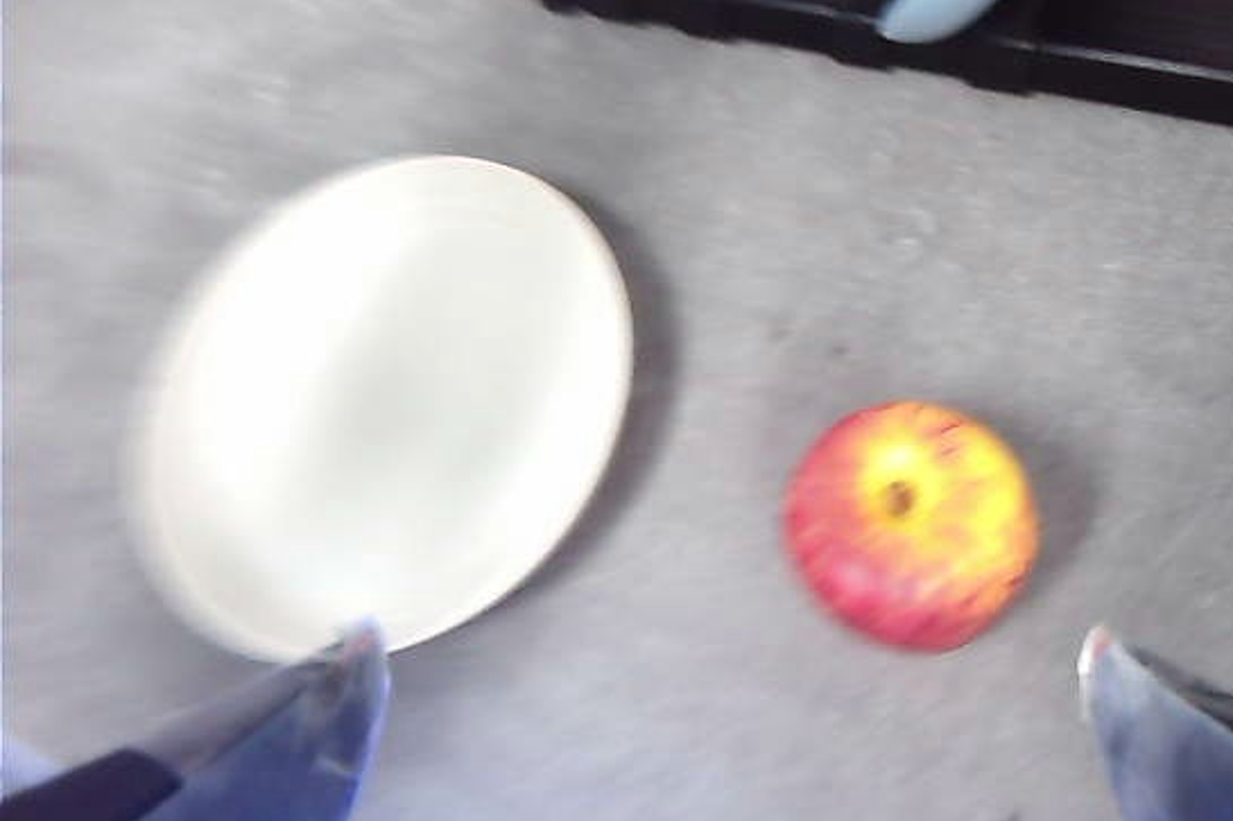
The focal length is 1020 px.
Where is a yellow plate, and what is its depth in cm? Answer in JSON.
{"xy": [385, 401], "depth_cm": 40.9}
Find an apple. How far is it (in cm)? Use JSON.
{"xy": [912, 523], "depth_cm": 27.6}
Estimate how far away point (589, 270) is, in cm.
39.6
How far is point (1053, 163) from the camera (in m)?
0.37
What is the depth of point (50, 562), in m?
0.42
